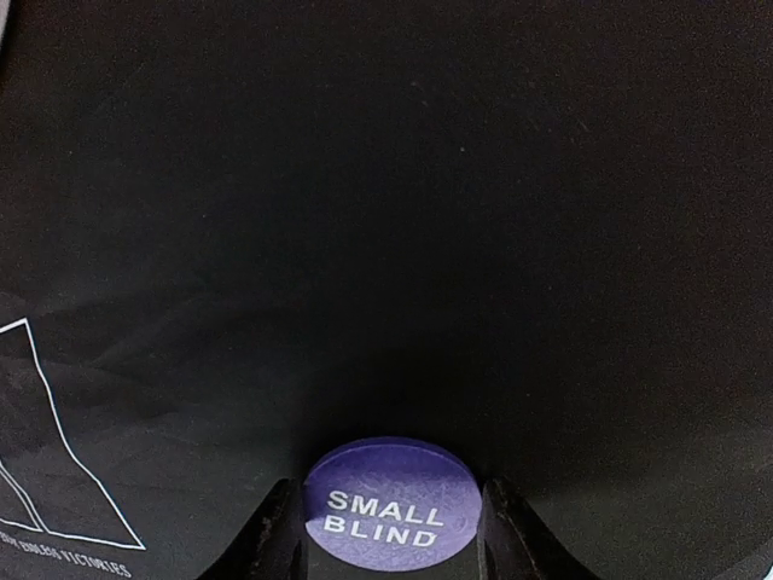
[request] How big is the gap between the gripper tips and the purple SMALL BLIND disc in mm? Number only.
[reply] 6
